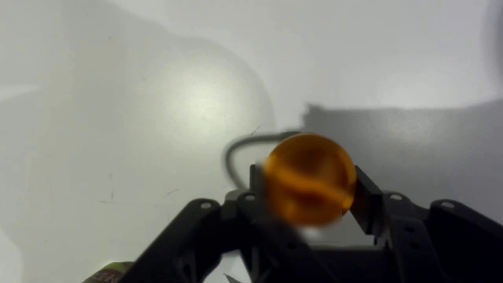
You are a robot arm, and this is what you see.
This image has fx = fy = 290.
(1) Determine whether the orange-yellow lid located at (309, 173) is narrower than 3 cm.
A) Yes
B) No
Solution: B) No
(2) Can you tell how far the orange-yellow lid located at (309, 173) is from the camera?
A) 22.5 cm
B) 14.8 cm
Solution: B) 14.8 cm
